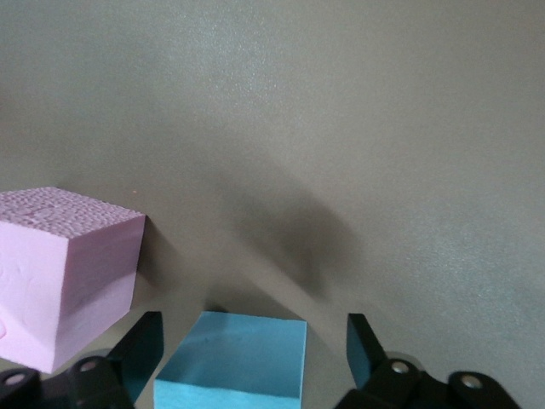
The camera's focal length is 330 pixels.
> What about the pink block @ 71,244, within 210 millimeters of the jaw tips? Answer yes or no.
Yes
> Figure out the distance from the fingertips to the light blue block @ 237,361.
2.0 centimeters
